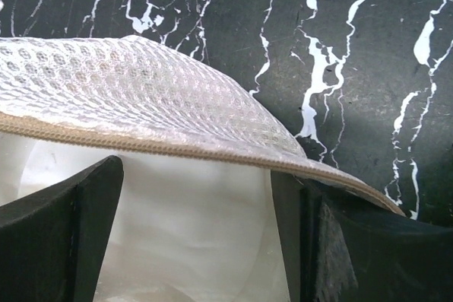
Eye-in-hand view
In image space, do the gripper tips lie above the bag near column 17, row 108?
Nope
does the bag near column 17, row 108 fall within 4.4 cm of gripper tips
Nope
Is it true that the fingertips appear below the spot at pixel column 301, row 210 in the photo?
Nope
